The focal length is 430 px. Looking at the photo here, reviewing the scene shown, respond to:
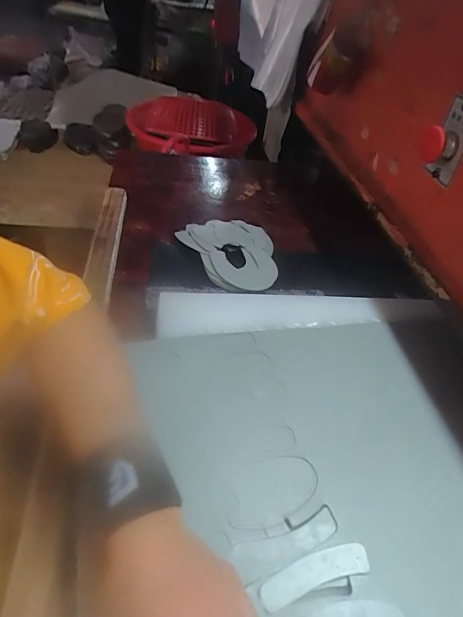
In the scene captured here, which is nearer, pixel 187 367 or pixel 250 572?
pixel 250 572

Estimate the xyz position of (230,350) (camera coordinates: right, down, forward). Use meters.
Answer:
(-0.001, 0.047, 0.470)

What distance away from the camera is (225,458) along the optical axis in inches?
14.56

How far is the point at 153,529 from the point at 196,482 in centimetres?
8.2

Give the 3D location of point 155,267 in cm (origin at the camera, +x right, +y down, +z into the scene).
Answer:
(-11.6, -6.3, 64.4)

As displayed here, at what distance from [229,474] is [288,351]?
167 mm

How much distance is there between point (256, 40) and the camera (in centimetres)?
93.2

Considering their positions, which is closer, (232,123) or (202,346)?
(202,346)

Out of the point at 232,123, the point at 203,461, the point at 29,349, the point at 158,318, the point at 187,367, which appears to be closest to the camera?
the point at 29,349

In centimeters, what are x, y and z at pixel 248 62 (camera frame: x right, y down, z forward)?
(4.2, -58.8, 101.6)

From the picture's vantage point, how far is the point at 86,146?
4.571 ft

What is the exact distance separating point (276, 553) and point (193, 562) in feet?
0.277

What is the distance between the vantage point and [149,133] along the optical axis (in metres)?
1.279

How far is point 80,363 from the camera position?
0.312 meters

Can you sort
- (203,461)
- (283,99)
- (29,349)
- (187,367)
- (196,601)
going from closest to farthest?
(196,601) < (29,349) < (203,461) < (187,367) < (283,99)

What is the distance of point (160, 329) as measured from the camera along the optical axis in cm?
48.5

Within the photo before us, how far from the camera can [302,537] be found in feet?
1.075

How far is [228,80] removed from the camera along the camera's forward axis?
84.72 inches

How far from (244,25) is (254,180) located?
405mm

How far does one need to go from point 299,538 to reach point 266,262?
404mm

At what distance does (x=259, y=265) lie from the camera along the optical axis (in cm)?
64.7

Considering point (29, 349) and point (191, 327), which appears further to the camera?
point (191, 327)

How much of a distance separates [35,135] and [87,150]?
0.180 m
